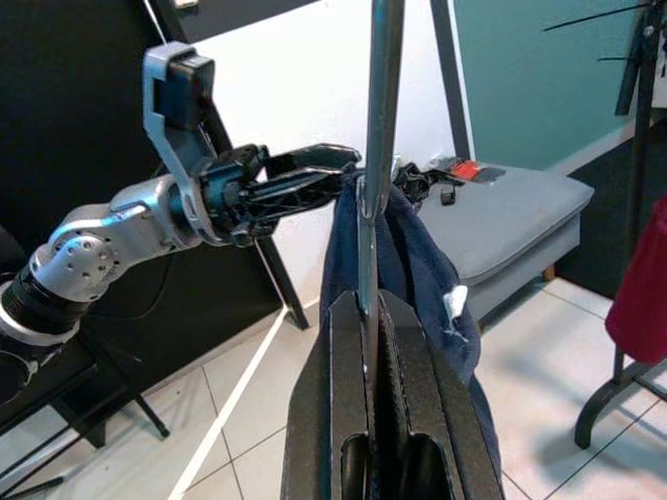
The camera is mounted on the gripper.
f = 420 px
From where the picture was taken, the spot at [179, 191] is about 11.7 inches away.
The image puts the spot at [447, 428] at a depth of 2.6 inches.
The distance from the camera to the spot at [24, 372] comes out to 13.4 inches.
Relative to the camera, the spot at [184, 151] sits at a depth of 11.3 inches.
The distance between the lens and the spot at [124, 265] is 12.7 inches.
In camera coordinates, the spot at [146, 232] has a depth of 12.1 inches.
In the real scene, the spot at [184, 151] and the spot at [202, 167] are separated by 0.6 inches, point to point.
